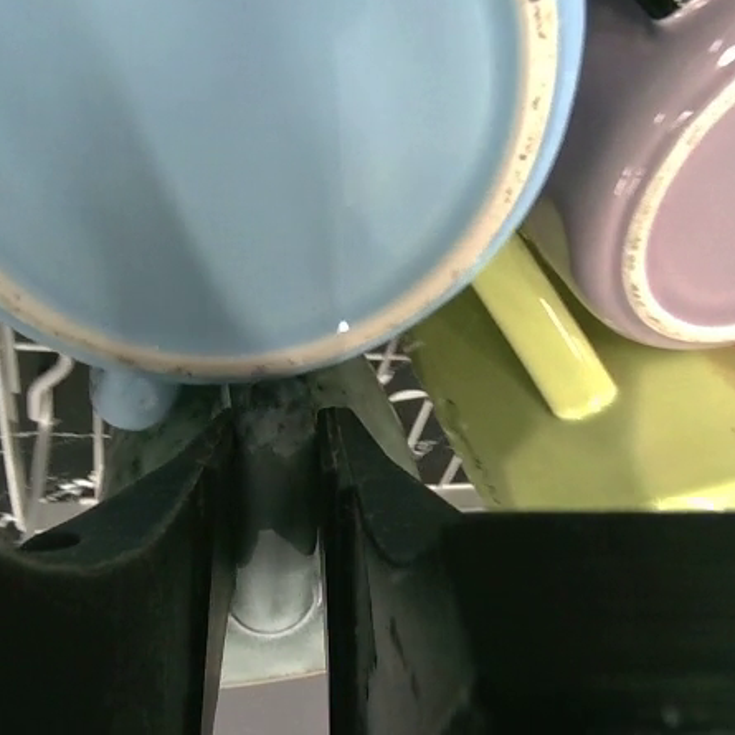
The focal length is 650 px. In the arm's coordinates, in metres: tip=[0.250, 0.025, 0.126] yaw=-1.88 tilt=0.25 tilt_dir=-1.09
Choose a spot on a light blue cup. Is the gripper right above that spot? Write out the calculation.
Light blue cup: at (202, 164)
Where the gripper would land: (283, 417)
Gap right in the image: about -0.013 m
Gap up in the image: about 0.071 m
Image right, in the arm's axes = (cos(yaw), sin(yaw)) = (cos(-1.88), sin(-1.88)) = (-0.304, -0.953)
Image up, in the arm's axes = (-sin(yaw), cos(yaw)) = (0.953, -0.304)
Move = gap right * image right + gap up * image up = -0.013 * (-0.304, -0.953) + 0.071 * (0.953, -0.304) = (0.072, -0.009) m
Goal = tip + move = (0.250, 0.025) + (0.072, -0.009) = (0.322, 0.016) m
Distance to move = sqrt(0.072^2 + (-0.009)^2) = 0.073 m
Lined up (within 0.02 m)? 0.073 >= 0.02, so no
